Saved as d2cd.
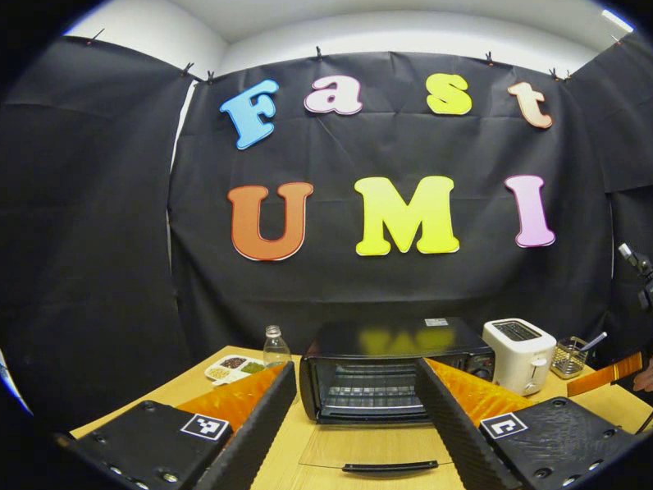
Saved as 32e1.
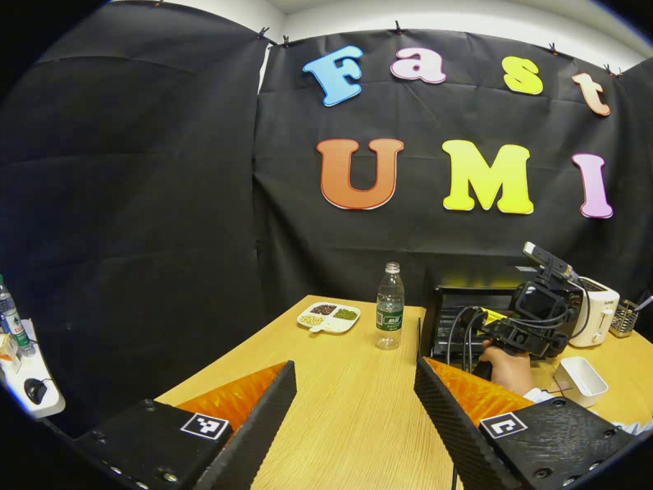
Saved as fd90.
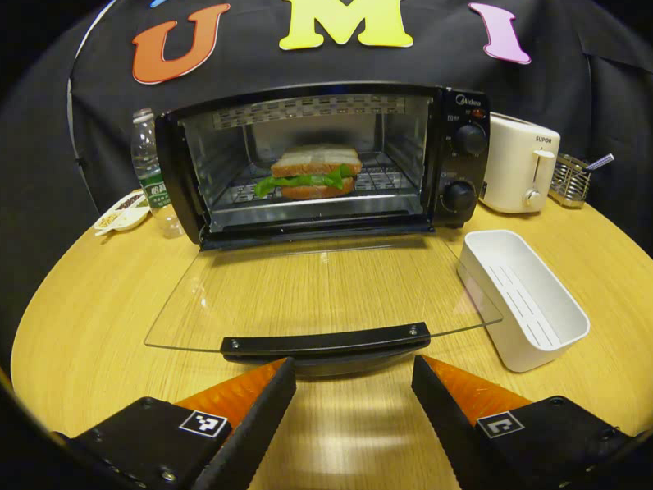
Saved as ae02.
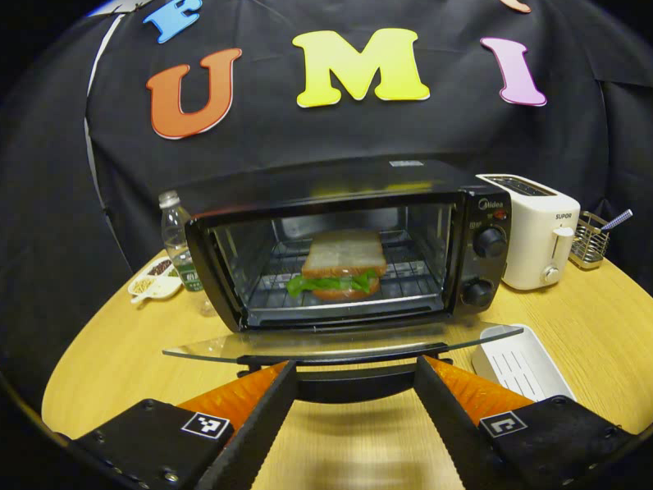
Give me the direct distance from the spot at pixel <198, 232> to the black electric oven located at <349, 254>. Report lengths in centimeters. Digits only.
17.4

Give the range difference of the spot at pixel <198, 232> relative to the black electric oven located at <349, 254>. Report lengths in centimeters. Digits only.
-7.8

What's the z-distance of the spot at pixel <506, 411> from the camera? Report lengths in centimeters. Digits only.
6.3

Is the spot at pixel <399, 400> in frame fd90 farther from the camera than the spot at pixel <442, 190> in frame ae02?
No.

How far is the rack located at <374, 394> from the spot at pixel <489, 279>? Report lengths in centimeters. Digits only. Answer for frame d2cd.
54.6

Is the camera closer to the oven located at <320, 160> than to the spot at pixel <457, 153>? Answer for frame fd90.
No.

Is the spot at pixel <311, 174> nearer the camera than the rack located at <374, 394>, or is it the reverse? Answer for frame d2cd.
rack located at <374, 394>

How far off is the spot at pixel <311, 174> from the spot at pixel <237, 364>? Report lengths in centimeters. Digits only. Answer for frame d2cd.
71.3

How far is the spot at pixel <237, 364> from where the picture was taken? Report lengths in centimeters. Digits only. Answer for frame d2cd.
62.4

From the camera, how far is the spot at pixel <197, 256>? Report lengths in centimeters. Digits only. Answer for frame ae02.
24.7

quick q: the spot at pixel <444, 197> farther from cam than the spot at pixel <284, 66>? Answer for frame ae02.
No.

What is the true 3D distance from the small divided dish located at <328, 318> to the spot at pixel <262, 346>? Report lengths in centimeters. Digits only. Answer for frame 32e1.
19.5

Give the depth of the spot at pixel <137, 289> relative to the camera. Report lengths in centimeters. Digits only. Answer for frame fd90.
25.1

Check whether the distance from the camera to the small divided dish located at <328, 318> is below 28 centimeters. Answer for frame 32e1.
No.

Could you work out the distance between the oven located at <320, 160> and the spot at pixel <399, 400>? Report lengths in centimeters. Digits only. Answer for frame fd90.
26.6

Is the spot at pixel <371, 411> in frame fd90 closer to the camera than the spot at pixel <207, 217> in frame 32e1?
Yes.

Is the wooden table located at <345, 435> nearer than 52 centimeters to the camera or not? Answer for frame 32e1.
Yes.

